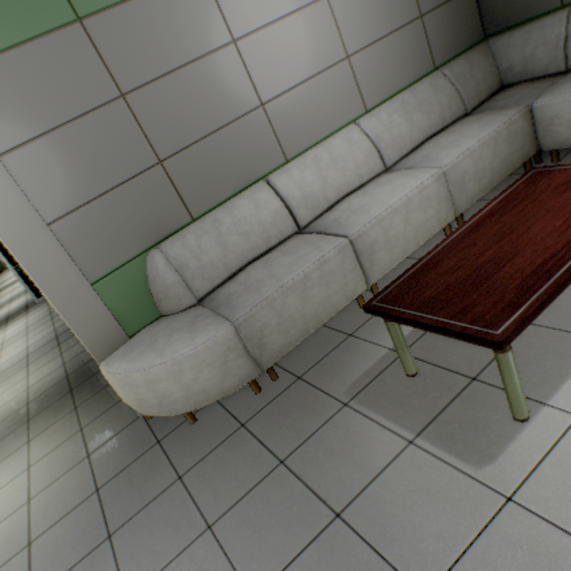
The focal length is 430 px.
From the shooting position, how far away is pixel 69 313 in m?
3.02

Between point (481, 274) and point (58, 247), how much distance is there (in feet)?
8.71

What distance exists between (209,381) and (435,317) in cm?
150

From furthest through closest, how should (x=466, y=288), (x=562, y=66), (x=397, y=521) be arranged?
(x=562, y=66) → (x=466, y=288) → (x=397, y=521)

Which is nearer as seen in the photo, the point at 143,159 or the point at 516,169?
the point at 143,159

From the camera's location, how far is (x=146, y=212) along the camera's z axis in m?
3.25

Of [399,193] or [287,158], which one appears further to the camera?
[287,158]

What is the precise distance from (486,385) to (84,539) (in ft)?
8.09

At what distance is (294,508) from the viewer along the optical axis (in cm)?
204

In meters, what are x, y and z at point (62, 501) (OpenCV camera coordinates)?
(-1.57, 1.52, 2.86)

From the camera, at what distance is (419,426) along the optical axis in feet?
7.11

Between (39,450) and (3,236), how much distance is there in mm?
2029

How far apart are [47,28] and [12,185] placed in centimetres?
102

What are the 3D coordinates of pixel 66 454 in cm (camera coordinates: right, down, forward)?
(-181, 140, 339)

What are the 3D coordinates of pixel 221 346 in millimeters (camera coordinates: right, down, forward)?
(-421, 404, 2750)

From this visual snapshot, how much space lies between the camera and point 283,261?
3157 mm

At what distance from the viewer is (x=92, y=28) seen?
293 cm

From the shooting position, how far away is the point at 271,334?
9.54 ft

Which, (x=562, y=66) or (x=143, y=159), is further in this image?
(x=562, y=66)

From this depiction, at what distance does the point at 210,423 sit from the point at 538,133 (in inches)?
149

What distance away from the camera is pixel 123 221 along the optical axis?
3169 mm

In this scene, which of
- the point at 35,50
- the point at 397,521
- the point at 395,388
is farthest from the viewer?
the point at 35,50

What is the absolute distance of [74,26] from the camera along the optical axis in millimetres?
2870
